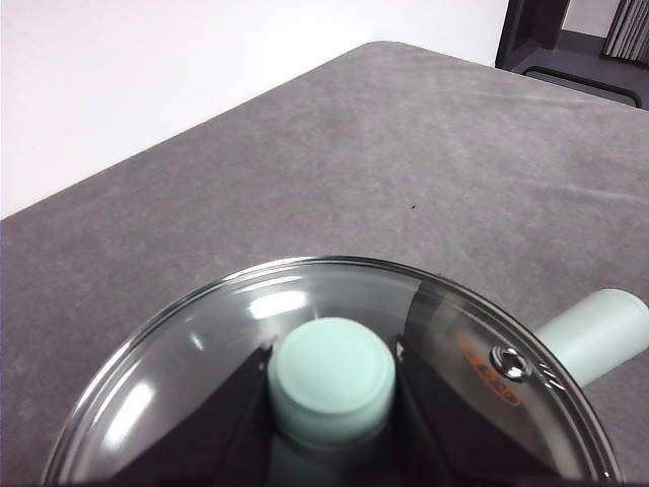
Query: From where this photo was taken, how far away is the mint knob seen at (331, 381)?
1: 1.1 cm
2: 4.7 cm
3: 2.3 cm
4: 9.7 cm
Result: 4
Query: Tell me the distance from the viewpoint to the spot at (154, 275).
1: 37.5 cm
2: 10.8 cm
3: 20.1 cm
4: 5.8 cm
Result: 1
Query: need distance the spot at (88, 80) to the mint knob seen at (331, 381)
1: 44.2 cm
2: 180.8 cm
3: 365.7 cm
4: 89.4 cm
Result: 1
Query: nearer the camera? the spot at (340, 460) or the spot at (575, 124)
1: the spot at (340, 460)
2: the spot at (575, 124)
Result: 1
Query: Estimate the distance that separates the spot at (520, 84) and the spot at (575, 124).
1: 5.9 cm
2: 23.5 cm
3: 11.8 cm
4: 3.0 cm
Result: 3
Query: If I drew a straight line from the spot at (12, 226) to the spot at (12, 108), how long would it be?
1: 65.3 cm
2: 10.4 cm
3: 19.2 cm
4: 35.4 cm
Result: 2
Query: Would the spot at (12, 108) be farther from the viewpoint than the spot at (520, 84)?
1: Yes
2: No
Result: 2
